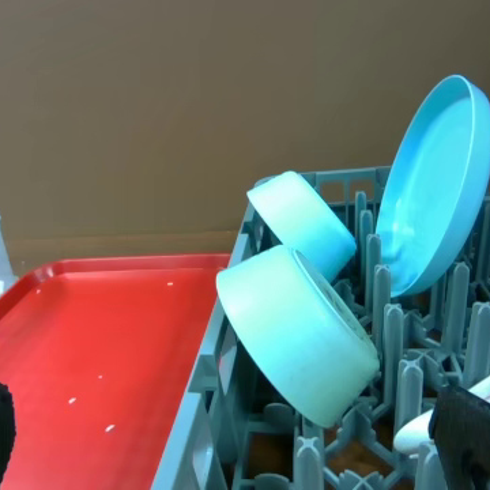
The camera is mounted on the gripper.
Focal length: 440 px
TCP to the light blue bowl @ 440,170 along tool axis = 12 in.
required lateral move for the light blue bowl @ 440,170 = Right.
